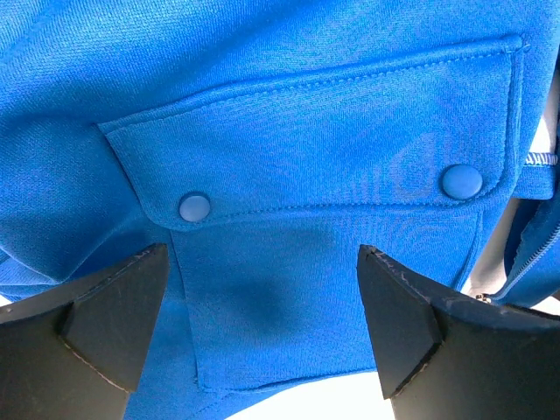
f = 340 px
Tell me if pixel column 473, row 369 is nearer to the camera than 30 mm.
Answer: No
how far is the flap pocket at column 324, row 131 from pixel column 474, row 211 in real life
Report lengths in millimetres.
Answer: Approximately 74 mm
How distant is pixel column 237, row 359 from pixel column 160, row 183 in millimetres?
Answer: Approximately 117 mm
From pixel column 479, row 102, how far is pixel column 473, row 369 in millimetres?
Answer: Approximately 119 mm
Could you figure out which of the flap pocket at column 324, row 131 and pixel column 15, row 72 is farther away?
Answer: The flap pocket at column 324, row 131
